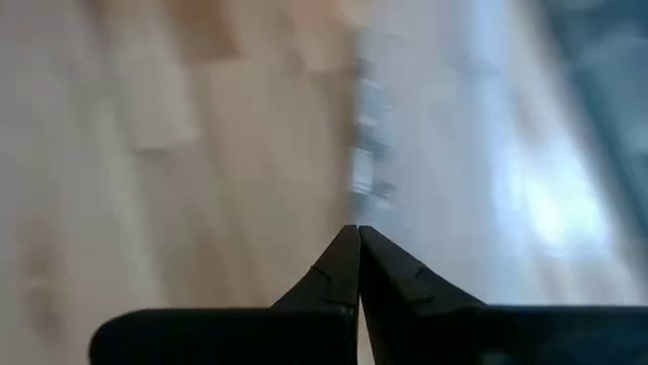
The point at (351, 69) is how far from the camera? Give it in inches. Around 10 in.
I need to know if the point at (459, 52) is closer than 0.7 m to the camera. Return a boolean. true
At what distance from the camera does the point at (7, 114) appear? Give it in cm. It's about 17 cm away.
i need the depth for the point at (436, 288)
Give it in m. 0.06 m, roughly.
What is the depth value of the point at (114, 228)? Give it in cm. The point at (114, 228) sits about 18 cm away.
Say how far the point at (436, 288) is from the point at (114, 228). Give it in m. Looks like 0.18 m.
